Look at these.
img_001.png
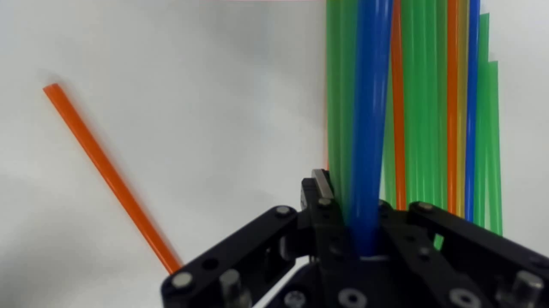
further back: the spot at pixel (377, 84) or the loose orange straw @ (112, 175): The loose orange straw @ (112, 175).
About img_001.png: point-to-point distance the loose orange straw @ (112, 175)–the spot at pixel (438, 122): 22.6 centimeters.
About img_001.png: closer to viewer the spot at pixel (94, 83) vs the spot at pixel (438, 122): The spot at pixel (94, 83).
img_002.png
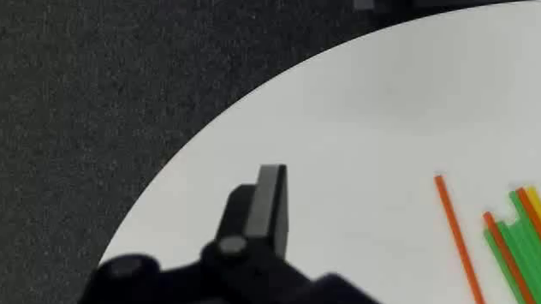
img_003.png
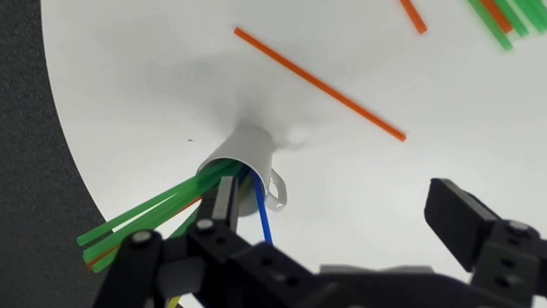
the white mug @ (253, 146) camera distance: 42.3 centimeters.
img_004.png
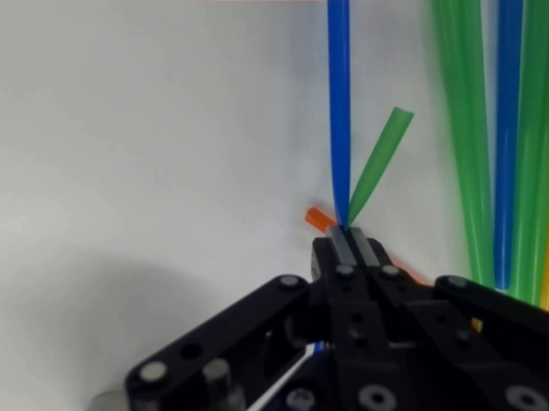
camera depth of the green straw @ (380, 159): 18.0 centimeters.
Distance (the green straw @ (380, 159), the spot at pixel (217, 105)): 7.8 centimeters.
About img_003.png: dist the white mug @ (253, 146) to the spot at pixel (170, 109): 15.2 centimeters.
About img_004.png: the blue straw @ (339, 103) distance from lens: 16.6 centimeters.
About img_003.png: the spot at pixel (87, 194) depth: 171.8 centimeters.
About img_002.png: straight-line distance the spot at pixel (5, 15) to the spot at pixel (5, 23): 2.1 centimeters.
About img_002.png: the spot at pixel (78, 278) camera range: 174.6 centimeters.
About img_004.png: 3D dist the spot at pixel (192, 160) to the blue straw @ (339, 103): 7.3 centimeters.
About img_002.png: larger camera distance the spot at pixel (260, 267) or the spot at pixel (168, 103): The spot at pixel (168, 103).
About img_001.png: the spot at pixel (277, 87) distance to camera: 19.1 centimeters.
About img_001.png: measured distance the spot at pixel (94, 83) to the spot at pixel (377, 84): 15.9 centimeters.
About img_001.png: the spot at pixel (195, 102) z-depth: 18.5 centimeters.
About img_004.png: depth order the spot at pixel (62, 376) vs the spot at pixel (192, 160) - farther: The spot at pixel (62, 376).
